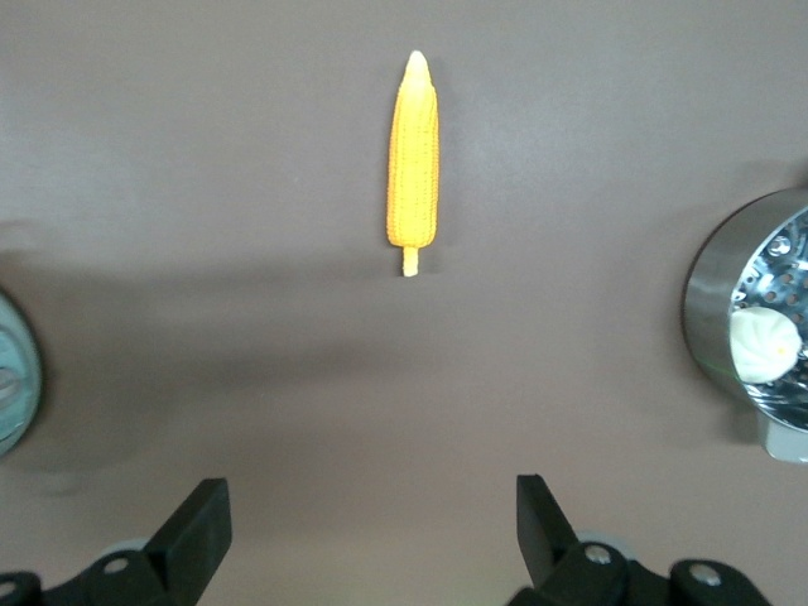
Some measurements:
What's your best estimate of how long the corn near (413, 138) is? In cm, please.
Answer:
Roughly 21.1 centimeters.
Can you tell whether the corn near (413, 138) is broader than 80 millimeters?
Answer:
No.
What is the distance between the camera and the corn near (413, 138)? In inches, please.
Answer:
17.8 inches or so.
